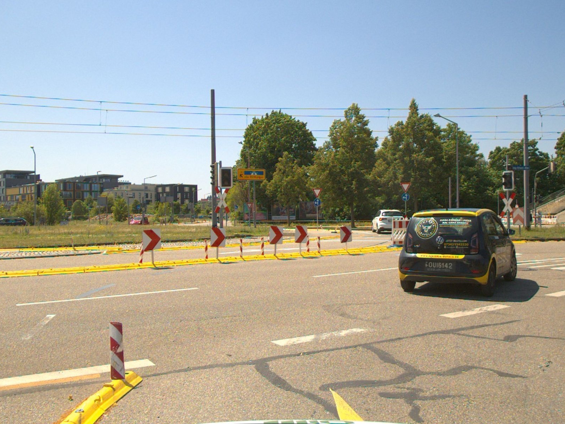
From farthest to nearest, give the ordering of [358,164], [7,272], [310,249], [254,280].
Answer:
[358,164]
[310,249]
[7,272]
[254,280]

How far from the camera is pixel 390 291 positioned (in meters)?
10.4

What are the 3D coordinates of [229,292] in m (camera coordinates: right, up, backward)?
(-0.97, -1.39, -10.35)

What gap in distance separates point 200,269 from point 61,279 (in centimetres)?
330

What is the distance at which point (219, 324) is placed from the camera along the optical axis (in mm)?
7592

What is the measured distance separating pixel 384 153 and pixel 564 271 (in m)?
46.4

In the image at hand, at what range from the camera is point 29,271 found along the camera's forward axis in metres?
13.8

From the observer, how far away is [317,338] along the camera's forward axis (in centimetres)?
683

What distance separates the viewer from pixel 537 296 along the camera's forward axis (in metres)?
9.90

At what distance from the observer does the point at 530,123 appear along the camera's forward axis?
3767 cm

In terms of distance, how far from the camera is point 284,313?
8.39m

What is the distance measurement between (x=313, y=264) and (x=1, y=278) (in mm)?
7480

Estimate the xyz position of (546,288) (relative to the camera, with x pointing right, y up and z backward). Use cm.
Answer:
(497, -137, -1079)

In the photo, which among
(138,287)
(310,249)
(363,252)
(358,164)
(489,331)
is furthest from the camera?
(358,164)

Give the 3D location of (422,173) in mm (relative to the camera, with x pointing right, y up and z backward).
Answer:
(13911, 3632, -56621)

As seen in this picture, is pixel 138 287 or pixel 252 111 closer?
pixel 138 287

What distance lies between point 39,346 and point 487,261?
663cm

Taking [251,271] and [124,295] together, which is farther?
[251,271]

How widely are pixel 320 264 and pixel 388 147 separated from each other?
47.9m

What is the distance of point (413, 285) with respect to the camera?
9.80 metres

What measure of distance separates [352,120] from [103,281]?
56459mm

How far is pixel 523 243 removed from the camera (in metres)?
23.7

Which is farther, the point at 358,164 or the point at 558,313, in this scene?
the point at 358,164
